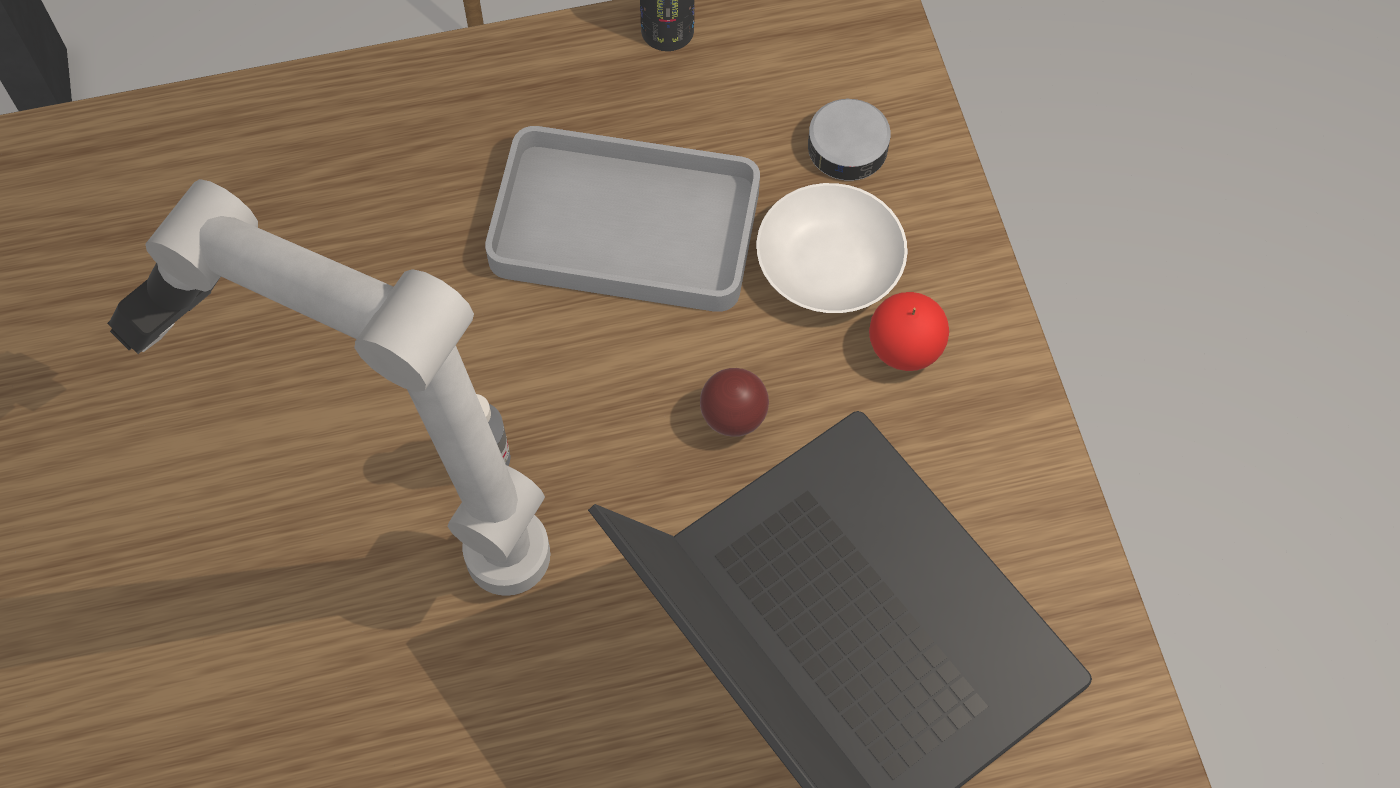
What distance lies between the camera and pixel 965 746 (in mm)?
1545

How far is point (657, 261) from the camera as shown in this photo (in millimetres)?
1772

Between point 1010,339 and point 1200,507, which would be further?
point 1200,507

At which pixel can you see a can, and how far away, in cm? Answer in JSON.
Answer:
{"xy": [848, 139], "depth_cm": 180.1}

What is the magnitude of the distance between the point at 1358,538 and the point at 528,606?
1.576 m

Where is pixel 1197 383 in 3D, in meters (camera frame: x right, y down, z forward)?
(0.799, -0.017, 2.779)

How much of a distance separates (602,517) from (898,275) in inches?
18.37

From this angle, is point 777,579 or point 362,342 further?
point 777,579

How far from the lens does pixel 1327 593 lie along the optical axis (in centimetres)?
262.5

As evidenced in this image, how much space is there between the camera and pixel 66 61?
3.026 metres

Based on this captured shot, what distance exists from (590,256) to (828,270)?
0.801 ft

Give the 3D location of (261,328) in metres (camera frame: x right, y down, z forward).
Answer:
(-0.441, -0.066, 1.739)

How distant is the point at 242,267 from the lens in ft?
4.347

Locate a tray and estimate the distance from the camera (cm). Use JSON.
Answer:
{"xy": [624, 218], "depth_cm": 179.5}

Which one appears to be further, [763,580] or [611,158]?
[611,158]

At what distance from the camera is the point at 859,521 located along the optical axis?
163.9cm

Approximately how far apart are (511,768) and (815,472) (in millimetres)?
398

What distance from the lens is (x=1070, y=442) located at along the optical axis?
1.689m

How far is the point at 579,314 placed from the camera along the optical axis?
5.736 feet
